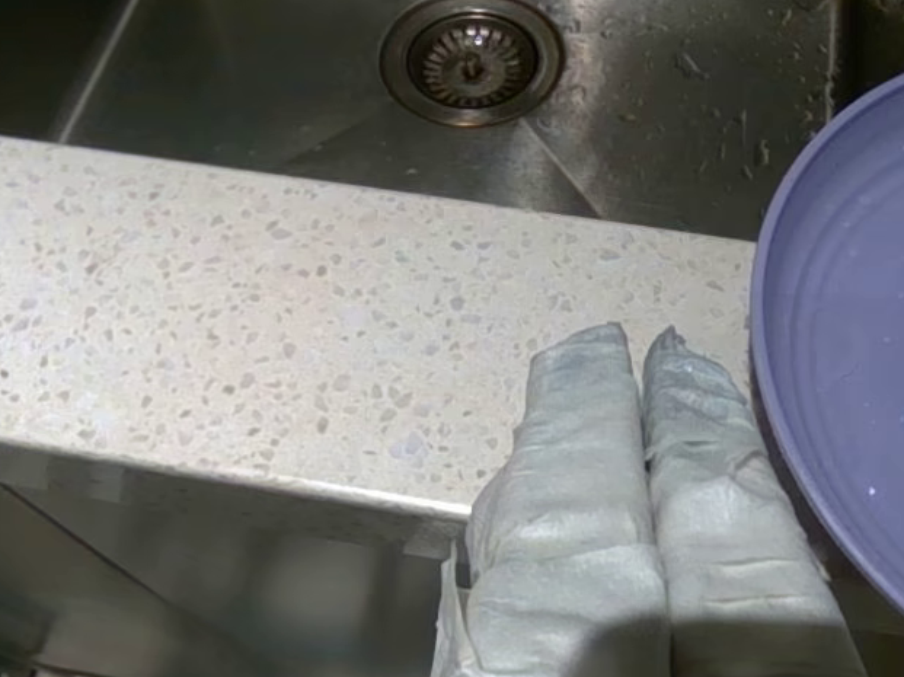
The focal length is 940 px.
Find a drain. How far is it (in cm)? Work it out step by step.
Pixel: (469, 45)
Edges: (382, 58), (561, 58)
Span in pixels = 561 - 382 = 179 px
Real span: about 11.4 cm
Distance from the camera = focal length * real span / span in pixels = 940 * 11.4 / 179 = 59.9 cm
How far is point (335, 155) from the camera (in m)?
0.568
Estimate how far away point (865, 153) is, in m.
0.264
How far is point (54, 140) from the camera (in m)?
0.544
